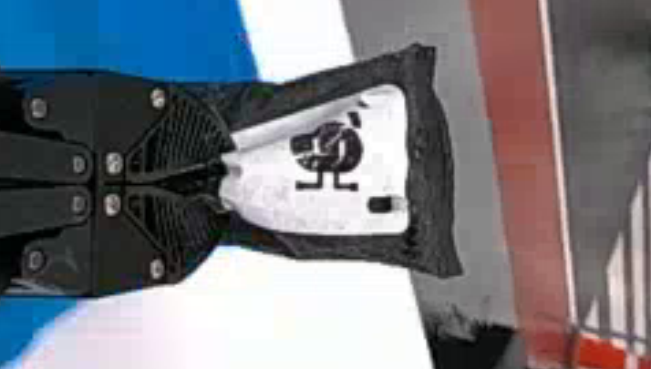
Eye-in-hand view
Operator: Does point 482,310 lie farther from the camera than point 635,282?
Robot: no
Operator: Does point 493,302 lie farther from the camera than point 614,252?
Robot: no
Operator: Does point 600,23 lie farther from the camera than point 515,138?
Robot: yes
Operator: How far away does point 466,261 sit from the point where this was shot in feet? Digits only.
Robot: 8.2
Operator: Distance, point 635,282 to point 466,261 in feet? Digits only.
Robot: 13.3
